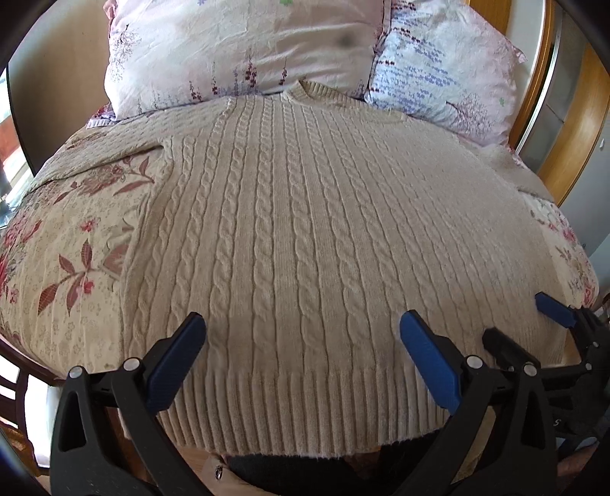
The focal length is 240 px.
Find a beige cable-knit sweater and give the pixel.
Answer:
[305,229]

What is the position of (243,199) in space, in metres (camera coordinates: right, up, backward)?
(-0.046, 0.038, -0.173)

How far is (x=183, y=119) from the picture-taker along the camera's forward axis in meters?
0.269

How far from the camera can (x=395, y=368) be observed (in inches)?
4.28

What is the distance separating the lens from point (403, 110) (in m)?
0.365

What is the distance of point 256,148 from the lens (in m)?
0.218

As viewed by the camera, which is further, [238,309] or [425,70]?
[425,70]

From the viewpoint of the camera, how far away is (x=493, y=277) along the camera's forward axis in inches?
5.85

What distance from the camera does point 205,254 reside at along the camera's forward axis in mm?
142

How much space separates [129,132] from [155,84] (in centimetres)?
9.9

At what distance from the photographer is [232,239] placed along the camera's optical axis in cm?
15.0

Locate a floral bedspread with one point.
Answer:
(69, 244)

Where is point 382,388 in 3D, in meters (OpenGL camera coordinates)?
(0.041, -0.072, -0.102)

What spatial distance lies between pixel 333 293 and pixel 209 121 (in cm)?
27.2

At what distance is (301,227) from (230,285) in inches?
2.41

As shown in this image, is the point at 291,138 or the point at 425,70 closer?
the point at 291,138

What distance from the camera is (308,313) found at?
12.4 centimetres

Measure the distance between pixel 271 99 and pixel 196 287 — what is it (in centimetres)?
33.9

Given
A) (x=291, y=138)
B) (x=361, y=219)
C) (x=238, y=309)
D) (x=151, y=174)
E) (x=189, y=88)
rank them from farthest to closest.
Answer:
(x=189, y=88), (x=291, y=138), (x=151, y=174), (x=361, y=219), (x=238, y=309)
